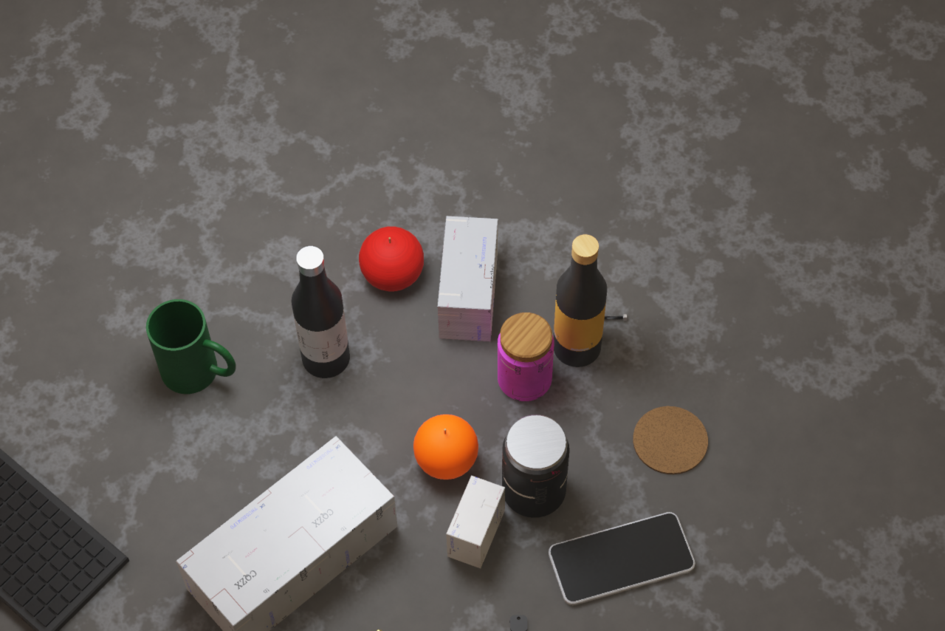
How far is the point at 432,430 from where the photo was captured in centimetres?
210.4

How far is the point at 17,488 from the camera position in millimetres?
2128

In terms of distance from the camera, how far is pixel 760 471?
7.054 ft

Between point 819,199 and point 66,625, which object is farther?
point 819,199

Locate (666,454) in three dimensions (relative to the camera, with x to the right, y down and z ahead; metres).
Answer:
(0.233, 0.166, 2.158)

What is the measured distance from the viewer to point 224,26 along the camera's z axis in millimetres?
2505

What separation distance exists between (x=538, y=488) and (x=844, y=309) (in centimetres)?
49.4

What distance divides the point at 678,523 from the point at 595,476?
0.378 ft

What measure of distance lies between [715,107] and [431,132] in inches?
15.15

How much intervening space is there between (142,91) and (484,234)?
55.2 cm

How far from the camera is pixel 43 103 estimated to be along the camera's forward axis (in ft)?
8.004

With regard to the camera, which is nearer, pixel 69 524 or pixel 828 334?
pixel 69 524

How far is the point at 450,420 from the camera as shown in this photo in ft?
6.931

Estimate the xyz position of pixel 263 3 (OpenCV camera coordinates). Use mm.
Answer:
(-293, -439, 2526)

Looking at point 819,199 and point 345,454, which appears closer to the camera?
point 345,454

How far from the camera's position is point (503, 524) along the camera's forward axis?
2.117m

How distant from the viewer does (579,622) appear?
6.742ft

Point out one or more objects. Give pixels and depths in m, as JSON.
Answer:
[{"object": "jar", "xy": [535, 465], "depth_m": 2.013}, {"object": "bottle", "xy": [580, 306], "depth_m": 2.102}]
